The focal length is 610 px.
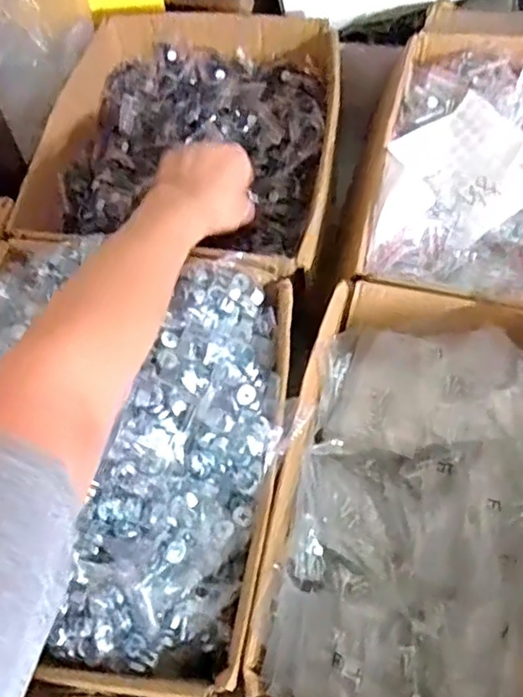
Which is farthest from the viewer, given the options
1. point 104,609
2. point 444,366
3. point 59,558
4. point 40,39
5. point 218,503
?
point 40,39

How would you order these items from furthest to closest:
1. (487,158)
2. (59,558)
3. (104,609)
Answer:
1. (487,158)
2. (104,609)
3. (59,558)

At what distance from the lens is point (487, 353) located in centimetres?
47.6

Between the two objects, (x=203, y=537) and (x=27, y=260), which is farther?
(x=27, y=260)

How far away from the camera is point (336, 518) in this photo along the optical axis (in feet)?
1.490

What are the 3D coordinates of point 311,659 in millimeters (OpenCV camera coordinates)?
(32, 200, 388)

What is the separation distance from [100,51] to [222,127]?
163 millimetres

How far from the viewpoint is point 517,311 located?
1.530 feet

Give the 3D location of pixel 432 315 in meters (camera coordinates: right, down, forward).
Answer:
(0.134, -0.025, 0.486)

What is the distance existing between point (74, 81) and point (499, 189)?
0.437m

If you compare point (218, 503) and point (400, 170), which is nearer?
point (218, 503)

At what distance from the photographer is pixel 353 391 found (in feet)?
1.619

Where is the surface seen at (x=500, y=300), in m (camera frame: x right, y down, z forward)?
(0.180, -0.036, 0.471)

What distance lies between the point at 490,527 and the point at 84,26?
606 millimetres

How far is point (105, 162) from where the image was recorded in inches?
25.23

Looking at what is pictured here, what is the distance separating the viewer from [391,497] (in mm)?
475

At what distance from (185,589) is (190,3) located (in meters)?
0.657

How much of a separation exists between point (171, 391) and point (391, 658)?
0.774 feet

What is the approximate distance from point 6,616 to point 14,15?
64.3 centimetres

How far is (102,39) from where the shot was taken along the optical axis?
2.233 ft

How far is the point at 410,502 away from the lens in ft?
1.532

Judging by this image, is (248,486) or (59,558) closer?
(59,558)

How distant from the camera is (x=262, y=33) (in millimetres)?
670
